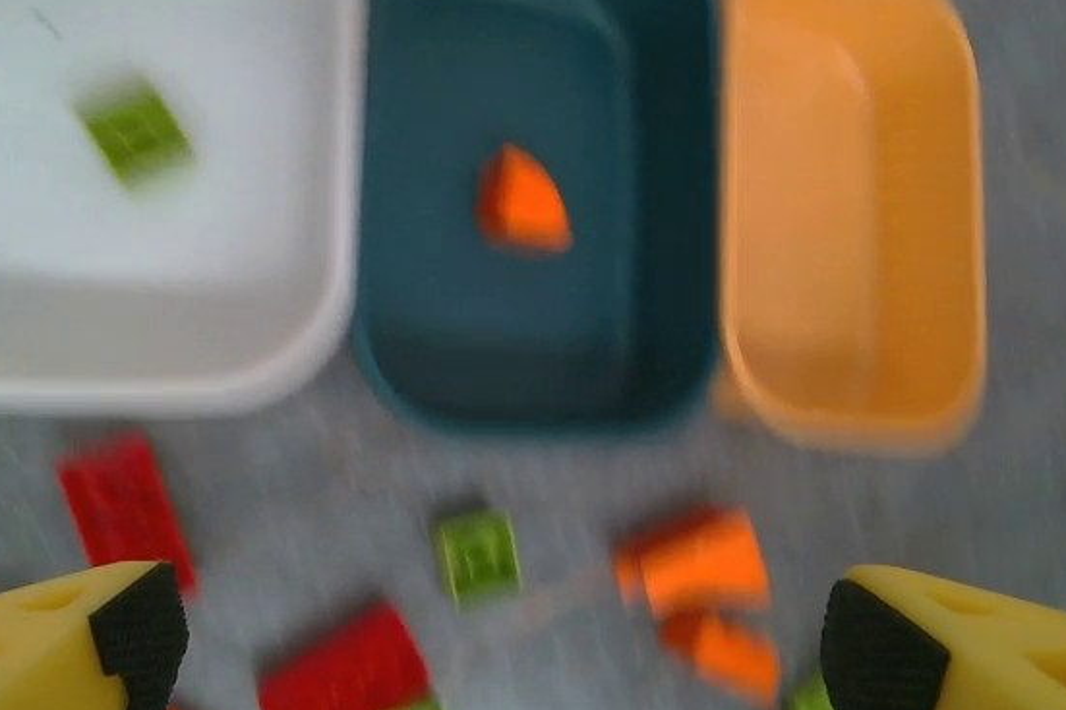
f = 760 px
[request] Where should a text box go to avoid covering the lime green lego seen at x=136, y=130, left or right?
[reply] Right.
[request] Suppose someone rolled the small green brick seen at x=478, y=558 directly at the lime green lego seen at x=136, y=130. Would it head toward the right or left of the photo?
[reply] Left.
